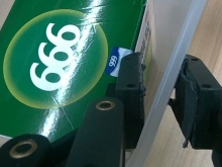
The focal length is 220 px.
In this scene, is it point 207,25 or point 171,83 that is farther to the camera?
point 207,25

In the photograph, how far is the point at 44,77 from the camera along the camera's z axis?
4.42 inches

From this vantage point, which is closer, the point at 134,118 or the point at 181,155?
the point at 134,118

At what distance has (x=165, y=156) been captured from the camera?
0.16 meters

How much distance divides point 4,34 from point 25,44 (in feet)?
0.05

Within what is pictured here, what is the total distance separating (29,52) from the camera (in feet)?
0.39

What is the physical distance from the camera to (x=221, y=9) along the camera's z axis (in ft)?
0.61

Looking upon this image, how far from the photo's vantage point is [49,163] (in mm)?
66

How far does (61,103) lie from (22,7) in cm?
6.1

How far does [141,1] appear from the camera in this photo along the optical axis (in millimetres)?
114

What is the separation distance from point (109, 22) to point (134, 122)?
0.06m

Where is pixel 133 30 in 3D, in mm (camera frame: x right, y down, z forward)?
(12, -27, 110)

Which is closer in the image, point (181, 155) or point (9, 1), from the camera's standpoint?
point (181, 155)

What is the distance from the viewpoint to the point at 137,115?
8.1 centimetres

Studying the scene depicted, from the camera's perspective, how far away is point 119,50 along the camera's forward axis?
0.11m

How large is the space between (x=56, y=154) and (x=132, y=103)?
0.03 m

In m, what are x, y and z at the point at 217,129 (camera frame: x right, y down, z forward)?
(0.039, 0.017, 0.076)
